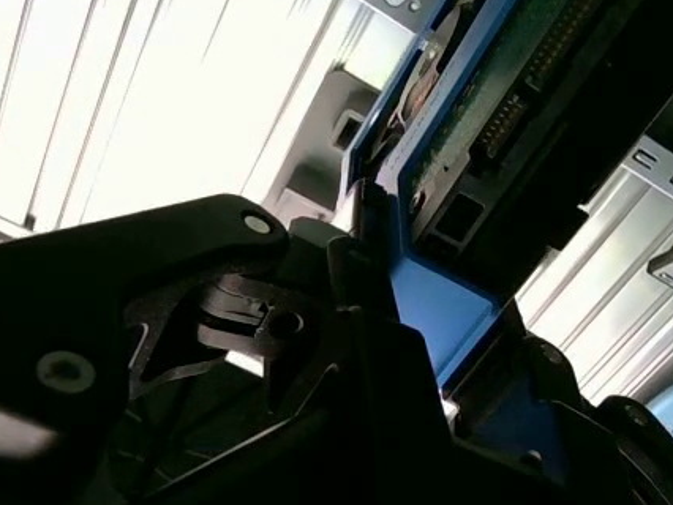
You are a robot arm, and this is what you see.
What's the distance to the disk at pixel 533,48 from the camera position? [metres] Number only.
0.122
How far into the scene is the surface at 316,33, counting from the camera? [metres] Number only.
0.427
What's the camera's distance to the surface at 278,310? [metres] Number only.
0.110
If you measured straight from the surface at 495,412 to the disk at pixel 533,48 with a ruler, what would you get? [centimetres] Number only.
7.1
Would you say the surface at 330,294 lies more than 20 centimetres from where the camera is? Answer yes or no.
no
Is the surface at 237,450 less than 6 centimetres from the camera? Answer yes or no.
no
